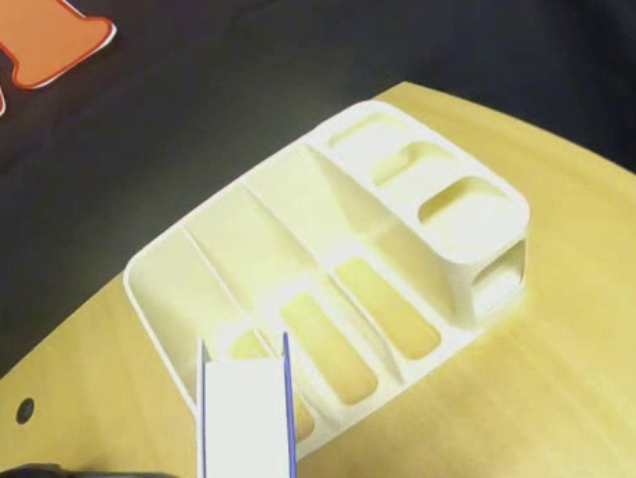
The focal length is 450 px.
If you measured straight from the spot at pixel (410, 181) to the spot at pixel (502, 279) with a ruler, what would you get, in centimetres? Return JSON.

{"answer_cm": 12.8}

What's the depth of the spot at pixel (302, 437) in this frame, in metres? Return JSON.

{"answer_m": 0.401}

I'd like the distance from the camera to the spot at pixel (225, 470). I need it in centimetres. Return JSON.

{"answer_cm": 11.8}

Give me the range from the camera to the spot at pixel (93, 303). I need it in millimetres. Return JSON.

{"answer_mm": 705}

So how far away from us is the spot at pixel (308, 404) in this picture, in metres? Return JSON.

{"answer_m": 0.426}

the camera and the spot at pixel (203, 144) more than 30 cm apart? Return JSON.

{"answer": true}

